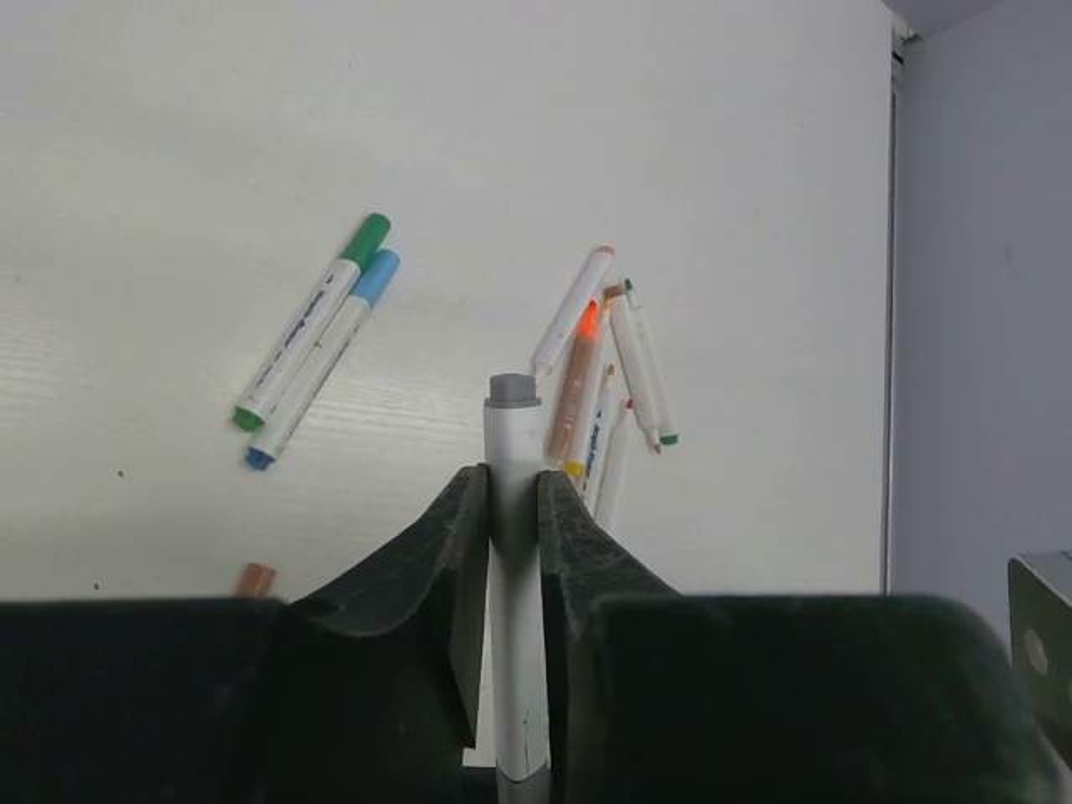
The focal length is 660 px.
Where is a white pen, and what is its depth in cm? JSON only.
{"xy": [623, 325], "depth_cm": 41.5}
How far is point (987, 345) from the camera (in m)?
0.603
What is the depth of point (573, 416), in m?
0.388
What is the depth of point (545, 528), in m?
0.105
